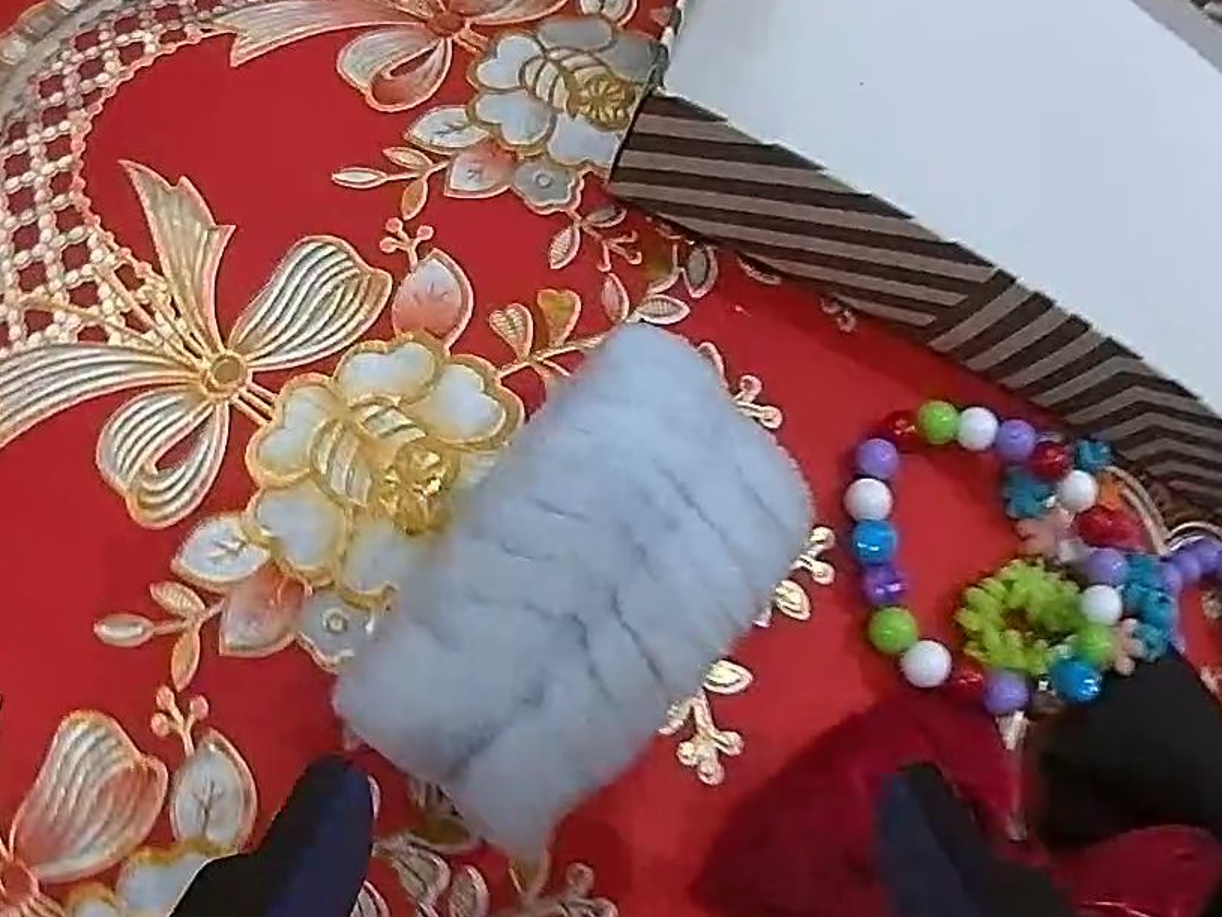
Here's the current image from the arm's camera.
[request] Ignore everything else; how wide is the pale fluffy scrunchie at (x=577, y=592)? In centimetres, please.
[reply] 4.7cm
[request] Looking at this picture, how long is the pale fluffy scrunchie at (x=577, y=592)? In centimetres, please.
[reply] 7.8cm
